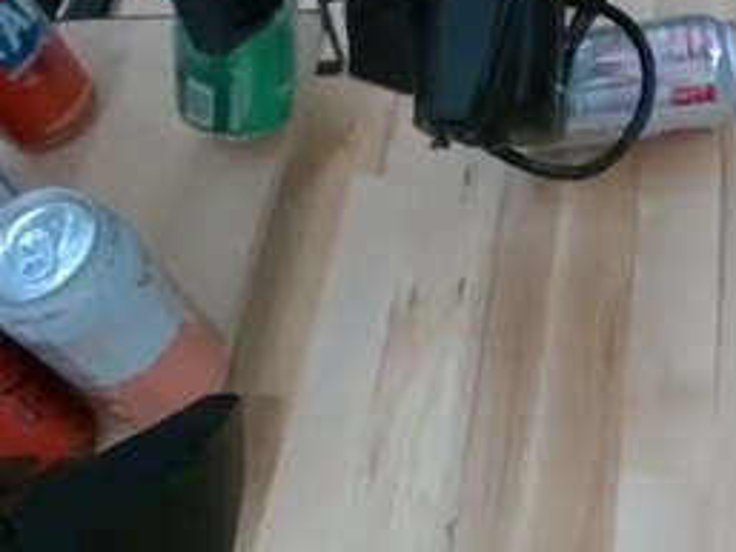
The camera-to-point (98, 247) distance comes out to 0.384 meters.
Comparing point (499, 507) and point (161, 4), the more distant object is point (161, 4).
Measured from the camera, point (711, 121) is 0.500 meters away.
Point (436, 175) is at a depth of 0.558 meters.
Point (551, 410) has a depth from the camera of 0.467 meters.
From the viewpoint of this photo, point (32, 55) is 0.537 meters away.
